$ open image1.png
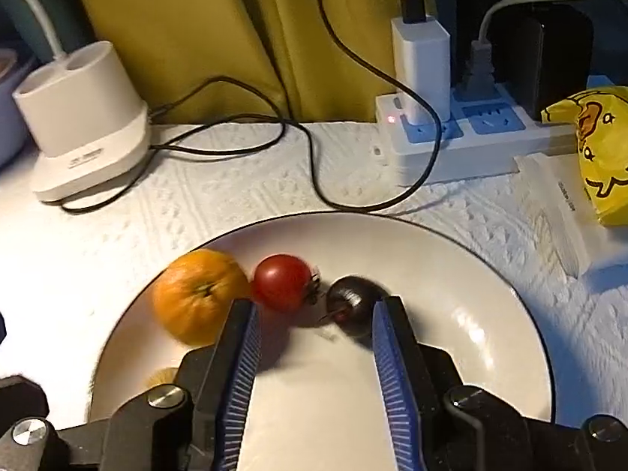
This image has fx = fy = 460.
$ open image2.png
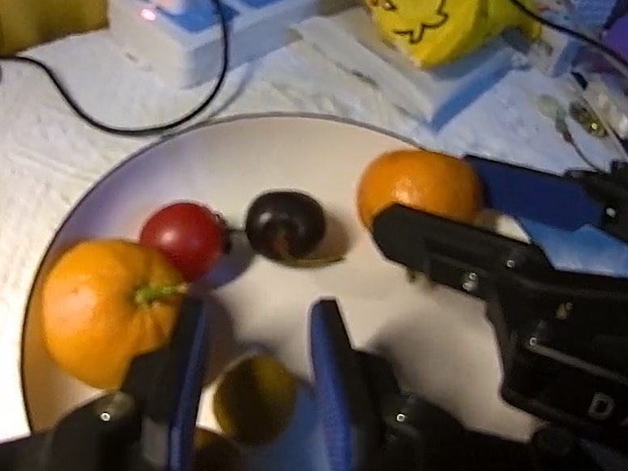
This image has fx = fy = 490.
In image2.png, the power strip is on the left.
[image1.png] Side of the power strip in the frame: right.
